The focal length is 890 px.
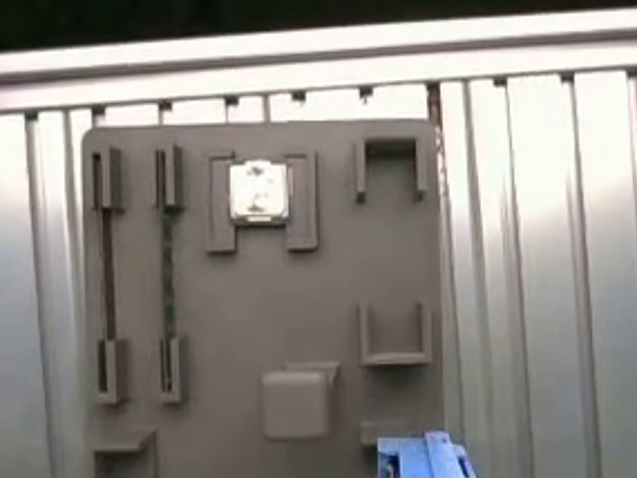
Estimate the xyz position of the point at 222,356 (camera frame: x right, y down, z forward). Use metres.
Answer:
(-0.055, 0.069, 0.516)

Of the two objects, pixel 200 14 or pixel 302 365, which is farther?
pixel 200 14

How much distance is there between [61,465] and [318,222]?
211 mm

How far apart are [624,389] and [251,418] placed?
0.723 feet

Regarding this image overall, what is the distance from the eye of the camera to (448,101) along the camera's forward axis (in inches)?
20.68

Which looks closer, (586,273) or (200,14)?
(586,273)

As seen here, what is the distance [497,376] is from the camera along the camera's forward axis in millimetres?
513

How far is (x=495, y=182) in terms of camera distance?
52.1 cm

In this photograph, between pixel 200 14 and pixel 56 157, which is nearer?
pixel 56 157

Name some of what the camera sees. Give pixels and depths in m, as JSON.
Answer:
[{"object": "grey fixture plate", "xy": [267, 304], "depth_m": 0.515}]

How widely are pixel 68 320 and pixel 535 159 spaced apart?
293mm

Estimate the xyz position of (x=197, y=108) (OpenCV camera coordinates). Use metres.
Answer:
(-0.070, -0.077, 0.534)

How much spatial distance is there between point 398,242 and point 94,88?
0.202m

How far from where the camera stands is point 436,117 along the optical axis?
529mm

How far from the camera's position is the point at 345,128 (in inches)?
20.48

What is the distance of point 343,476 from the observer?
0.511 m

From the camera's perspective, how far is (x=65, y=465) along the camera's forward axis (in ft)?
1.732

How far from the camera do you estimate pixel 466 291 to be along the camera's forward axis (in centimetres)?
51.8
